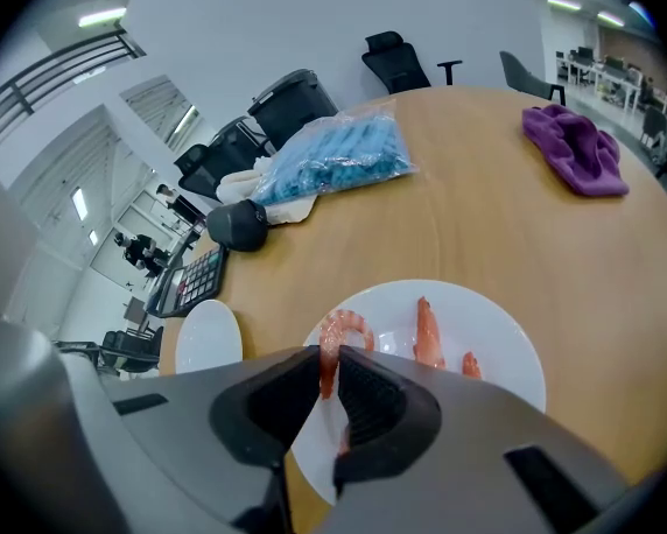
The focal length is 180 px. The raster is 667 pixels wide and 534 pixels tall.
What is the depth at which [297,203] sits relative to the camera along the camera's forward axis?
0.228 metres

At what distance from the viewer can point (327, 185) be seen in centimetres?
21.4

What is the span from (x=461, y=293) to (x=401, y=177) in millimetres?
150

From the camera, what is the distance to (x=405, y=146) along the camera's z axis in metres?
0.190

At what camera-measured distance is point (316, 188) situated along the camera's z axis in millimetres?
219

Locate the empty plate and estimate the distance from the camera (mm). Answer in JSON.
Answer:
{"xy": [210, 335], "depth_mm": 187}

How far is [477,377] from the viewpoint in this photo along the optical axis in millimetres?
69

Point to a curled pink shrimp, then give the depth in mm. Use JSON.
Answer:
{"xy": [329, 344], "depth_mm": 115}

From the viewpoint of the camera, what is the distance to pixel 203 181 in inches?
45.46

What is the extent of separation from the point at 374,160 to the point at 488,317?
182mm

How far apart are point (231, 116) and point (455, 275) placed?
2592 millimetres

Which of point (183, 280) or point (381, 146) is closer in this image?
point (381, 146)

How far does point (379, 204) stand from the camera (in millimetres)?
177

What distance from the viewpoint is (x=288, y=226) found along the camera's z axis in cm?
23.5

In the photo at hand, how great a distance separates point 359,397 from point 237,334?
12.9 centimetres

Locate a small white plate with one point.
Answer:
(493, 332)

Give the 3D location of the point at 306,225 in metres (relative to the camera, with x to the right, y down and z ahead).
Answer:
(-0.035, -0.052, 0.217)

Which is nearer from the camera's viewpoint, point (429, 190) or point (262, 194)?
point (429, 190)

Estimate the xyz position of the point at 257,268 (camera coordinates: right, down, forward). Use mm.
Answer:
(-100, 3, 220)

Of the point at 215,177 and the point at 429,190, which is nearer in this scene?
the point at 429,190
